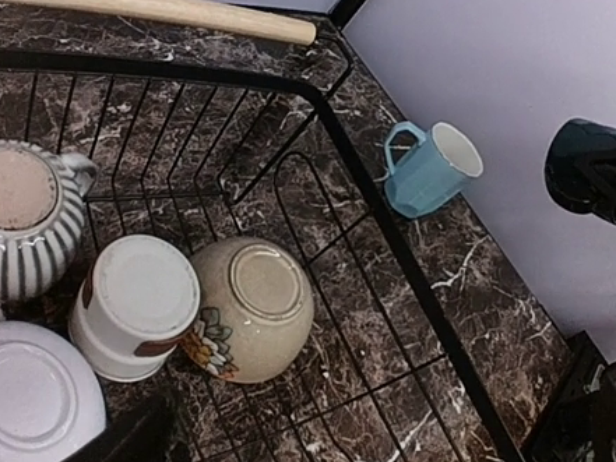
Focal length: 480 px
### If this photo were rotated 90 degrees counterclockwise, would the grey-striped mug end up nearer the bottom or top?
Bottom

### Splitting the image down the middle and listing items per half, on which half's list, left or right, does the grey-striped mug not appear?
Right

